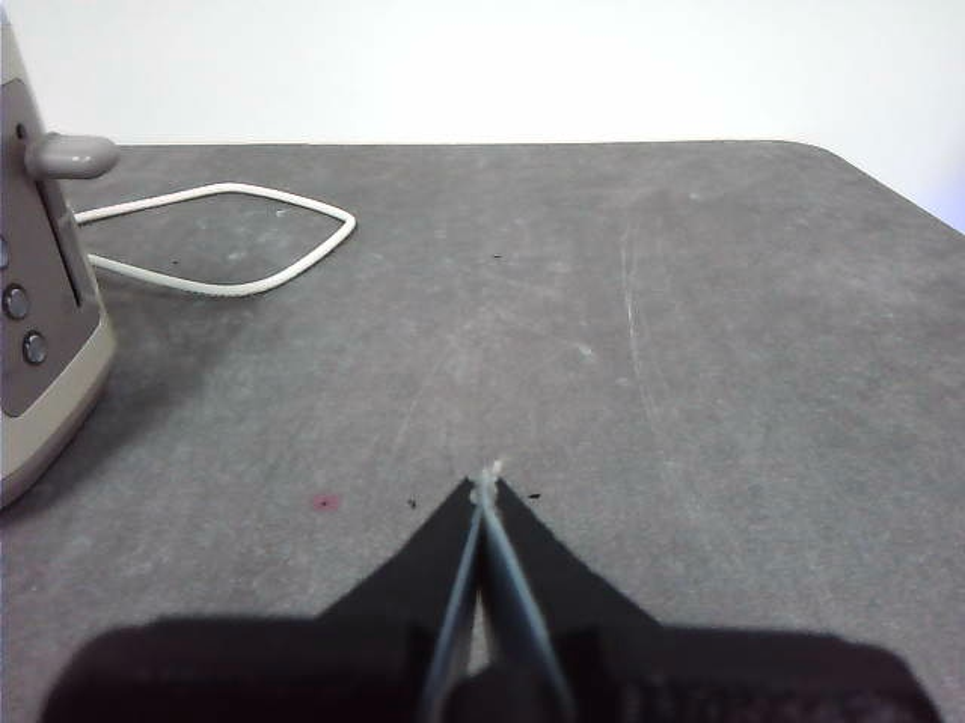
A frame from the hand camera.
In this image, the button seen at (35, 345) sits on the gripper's left.
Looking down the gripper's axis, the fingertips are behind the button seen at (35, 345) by 5.4 inches.
